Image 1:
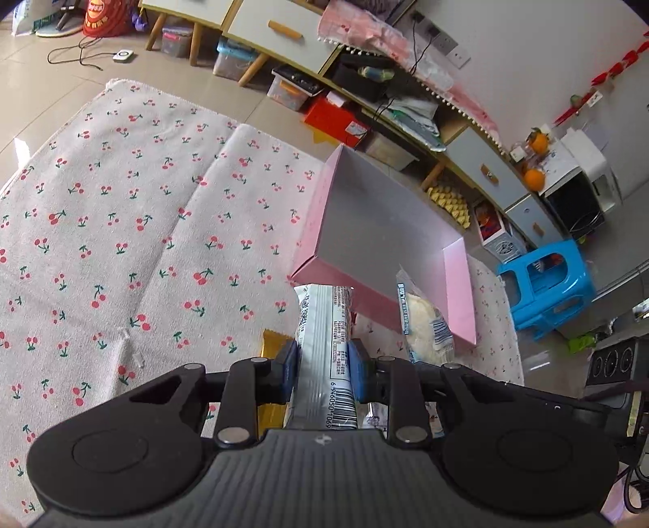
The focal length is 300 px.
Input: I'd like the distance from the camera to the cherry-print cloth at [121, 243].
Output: The distance between the lens and the cherry-print cloth at [121, 243] is 21.2 centimetres.
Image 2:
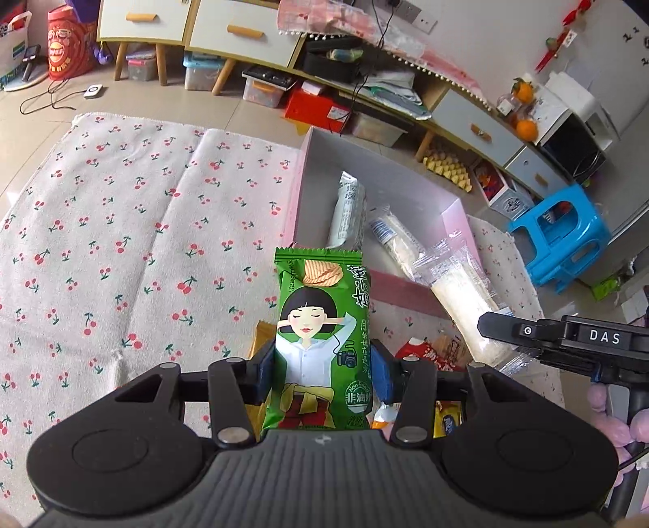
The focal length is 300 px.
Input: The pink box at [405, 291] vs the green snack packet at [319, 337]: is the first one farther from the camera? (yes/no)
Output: Yes.
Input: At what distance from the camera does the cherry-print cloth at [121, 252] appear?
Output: The camera is separated from the cherry-print cloth at [121, 252] by 22.2 centimetres.
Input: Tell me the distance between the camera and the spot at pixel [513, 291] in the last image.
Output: The camera depth at the spot at pixel [513, 291] in the last image is 43.2 centimetres.
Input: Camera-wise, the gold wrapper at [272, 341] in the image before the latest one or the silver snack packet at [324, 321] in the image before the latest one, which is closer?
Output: Between the gold wrapper at [272, 341] in the image before the latest one and the silver snack packet at [324, 321] in the image before the latest one, the one more in the foreground is the silver snack packet.
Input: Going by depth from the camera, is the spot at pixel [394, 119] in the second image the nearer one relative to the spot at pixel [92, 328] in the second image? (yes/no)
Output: No.
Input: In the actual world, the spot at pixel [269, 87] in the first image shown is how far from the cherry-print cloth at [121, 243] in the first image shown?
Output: The distance separating the spot at pixel [269, 87] in the first image shown and the cherry-print cloth at [121, 243] in the first image shown is roughly 105.3 centimetres.
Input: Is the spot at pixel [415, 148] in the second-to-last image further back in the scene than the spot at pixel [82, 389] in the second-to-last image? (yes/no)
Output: Yes.
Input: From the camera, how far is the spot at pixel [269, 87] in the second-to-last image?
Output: The camera depth at the spot at pixel [269, 87] in the second-to-last image is 99.5 centimetres.
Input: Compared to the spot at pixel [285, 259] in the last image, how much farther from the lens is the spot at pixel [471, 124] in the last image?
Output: The range offset of the spot at pixel [471, 124] in the last image beyond the spot at pixel [285, 259] in the last image is 82.5 centimetres.
